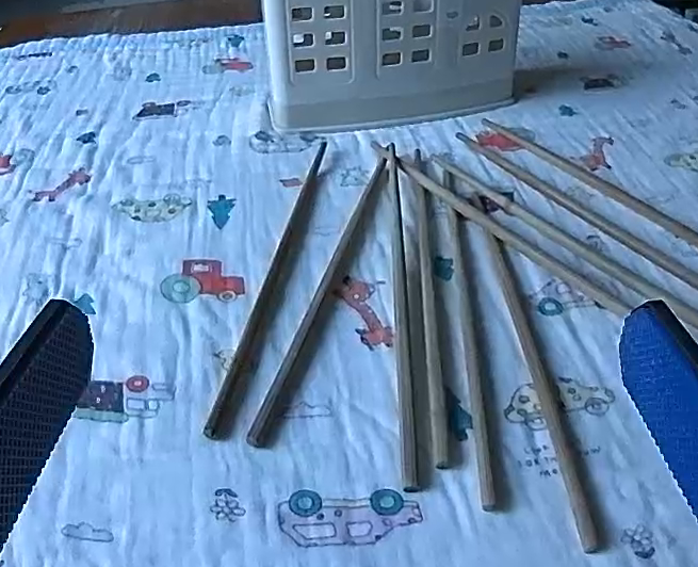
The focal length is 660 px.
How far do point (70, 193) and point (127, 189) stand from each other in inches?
1.62

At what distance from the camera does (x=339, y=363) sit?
314 millimetres

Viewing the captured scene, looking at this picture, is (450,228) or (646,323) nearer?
(646,323)

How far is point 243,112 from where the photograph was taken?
1.617 ft

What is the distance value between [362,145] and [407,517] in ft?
0.914

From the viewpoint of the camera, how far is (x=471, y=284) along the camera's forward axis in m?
0.349

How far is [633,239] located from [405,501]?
208 mm

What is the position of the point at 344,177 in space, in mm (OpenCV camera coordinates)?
(-3, -69, 423)

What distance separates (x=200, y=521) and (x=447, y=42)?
0.355 metres

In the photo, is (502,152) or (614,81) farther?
(614,81)

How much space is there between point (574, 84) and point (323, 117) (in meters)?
0.223

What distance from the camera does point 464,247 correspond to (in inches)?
14.60

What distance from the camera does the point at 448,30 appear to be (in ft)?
1.427

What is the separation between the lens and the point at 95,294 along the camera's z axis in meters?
0.346

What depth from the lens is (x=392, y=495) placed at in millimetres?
262

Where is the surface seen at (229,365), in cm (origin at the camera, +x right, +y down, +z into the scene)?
(-5.5, 4.0, 30.6)

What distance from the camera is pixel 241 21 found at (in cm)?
64.2

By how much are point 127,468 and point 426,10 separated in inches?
13.53

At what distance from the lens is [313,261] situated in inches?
14.42

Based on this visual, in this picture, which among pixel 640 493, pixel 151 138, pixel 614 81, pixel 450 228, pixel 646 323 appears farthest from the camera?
pixel 614 81

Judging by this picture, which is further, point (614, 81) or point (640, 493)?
point (614, 81)

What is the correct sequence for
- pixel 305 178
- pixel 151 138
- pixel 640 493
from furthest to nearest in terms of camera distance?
pixel 151 138 → pixel 305 178 → pixel 640 493

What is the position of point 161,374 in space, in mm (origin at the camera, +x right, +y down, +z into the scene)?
(-89, 47, 307)
